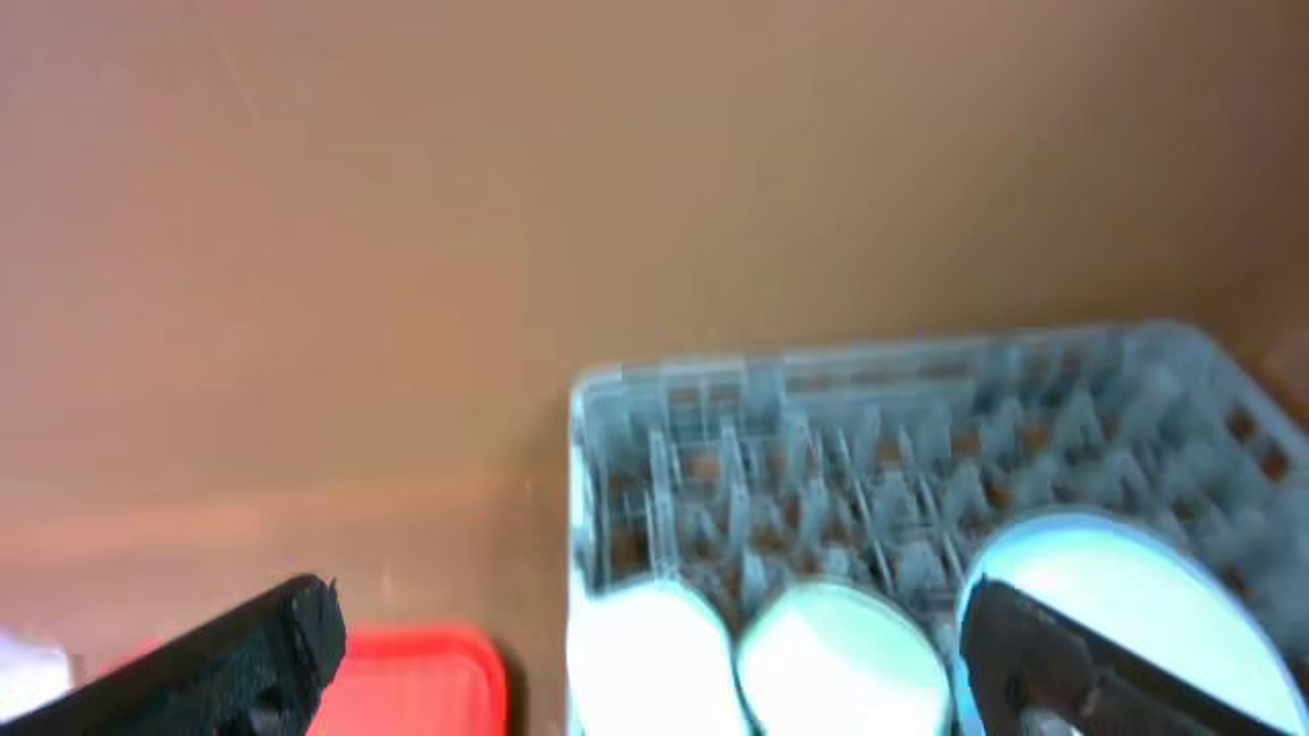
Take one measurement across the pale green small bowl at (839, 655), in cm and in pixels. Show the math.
Actual size ≈ 11.3 cm
Opposite edges: (737, 658), (939, 658)
Apparent size = 939 - 737 = 202 px
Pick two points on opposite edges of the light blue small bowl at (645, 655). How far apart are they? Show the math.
Actual size ≈ 9.2 cm
Opposite edges: (567, 656), (731, 656)
Apparent size = 731 - 567 = 164 px
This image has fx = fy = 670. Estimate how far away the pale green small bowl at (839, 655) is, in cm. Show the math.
Depth = focal length × actual size / apparent size = 670 × 11.3 / 202 = 37.5 cm
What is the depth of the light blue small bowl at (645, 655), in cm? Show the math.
Depth = focal length × actual size / apparent size = 670 × 9.2 / 164 = 37.6 cm
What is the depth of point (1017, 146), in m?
0.409
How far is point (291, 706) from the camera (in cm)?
8.3
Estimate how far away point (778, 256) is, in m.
0.449
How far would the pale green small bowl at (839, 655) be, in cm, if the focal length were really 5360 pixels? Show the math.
Depth = focal length × actual size / apparent size = 5360 × 11.3 / 202 = 299.8 cm
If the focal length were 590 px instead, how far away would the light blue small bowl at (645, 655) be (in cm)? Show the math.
Depth = focal length × actual size / apparent size = 590 × 9.2 / 164 = 33.1 cm
